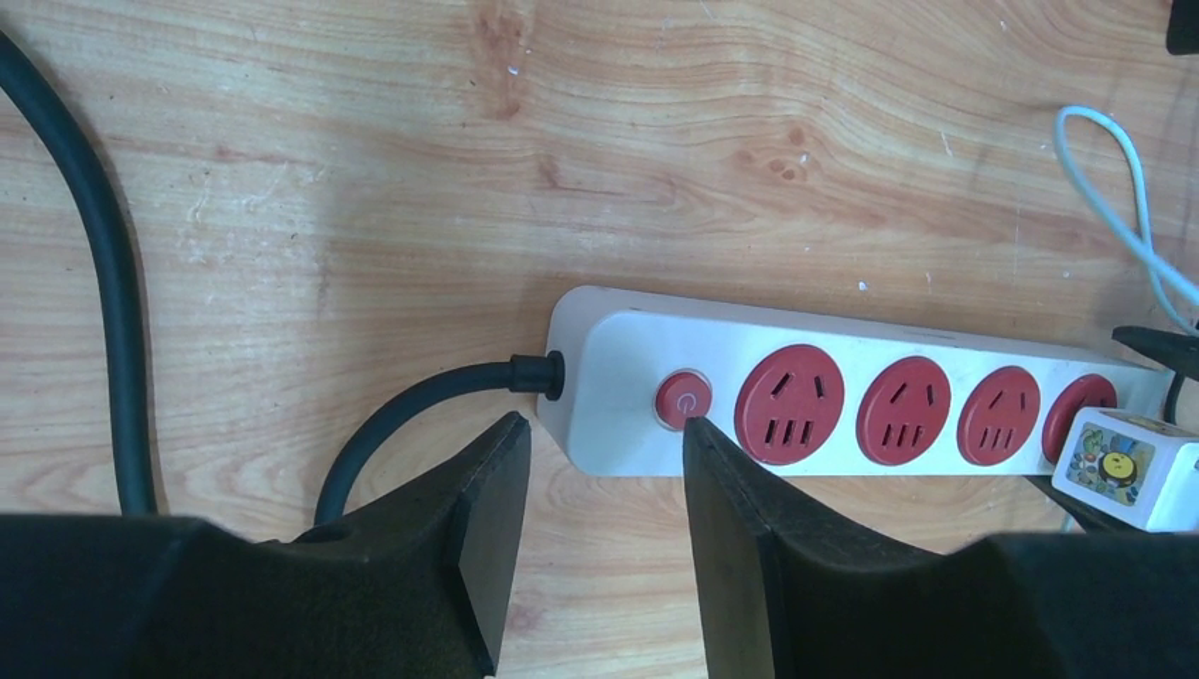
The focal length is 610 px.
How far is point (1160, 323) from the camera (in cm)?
27.6
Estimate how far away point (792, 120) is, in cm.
18.4
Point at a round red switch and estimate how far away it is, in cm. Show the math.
Location: (685, 392)
Edge pixels: (658, 413), (707, 383)
Apparent size = sqrt((707 - 658)**2 + (413 - 383)**2) = 57 px
Real size ~ 1.6 cm
Depth = focal length * real size / apparent size = 610 * 1.6 / 57 = 17.1 cm
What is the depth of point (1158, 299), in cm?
26.9
